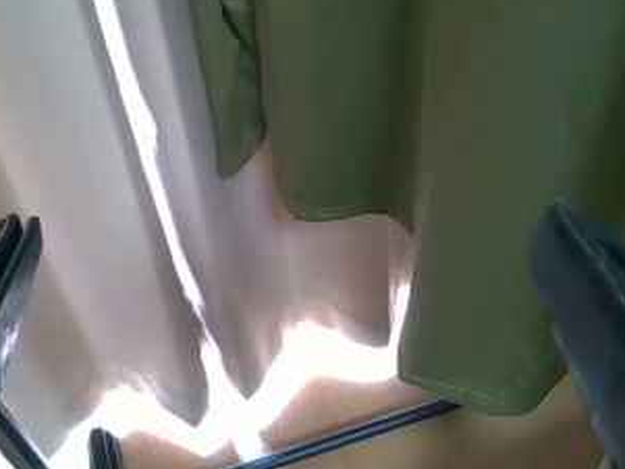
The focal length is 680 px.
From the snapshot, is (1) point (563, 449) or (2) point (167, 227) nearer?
(2) point (167, 227)

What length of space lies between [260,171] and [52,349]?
0.320 meters

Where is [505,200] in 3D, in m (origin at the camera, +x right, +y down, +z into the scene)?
(0.092, -0.016, 0.343)

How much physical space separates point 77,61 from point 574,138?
0.323 metres

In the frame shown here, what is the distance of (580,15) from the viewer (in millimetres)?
269

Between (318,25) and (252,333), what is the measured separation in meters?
0.434

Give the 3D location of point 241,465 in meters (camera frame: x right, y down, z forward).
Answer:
(-0.089, 0.283, 0.806)

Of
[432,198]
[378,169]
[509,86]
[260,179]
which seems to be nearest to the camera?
[509,86]

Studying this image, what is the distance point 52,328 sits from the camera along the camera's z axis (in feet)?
2.318

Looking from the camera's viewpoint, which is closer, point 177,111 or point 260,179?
point 177,111

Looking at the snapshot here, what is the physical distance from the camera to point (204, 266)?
2.136 feet

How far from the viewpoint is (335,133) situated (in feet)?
1.526

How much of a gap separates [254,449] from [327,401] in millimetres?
111

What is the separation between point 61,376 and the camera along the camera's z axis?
2.490 feet

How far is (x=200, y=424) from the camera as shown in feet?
2.732

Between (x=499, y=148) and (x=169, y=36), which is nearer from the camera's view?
(x=499, y=148)

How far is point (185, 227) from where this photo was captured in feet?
1.987

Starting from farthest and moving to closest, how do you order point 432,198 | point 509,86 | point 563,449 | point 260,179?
1. point 563,449
2. point 260,179
3. point 432,198
4. point 509,86

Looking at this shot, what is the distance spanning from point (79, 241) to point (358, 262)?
0.321m

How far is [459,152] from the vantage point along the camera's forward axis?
0.347 meters

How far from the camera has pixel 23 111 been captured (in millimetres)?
503

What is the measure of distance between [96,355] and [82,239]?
22.4cm

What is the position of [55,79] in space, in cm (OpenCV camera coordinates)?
(-18.7, -11.2, 47.3)
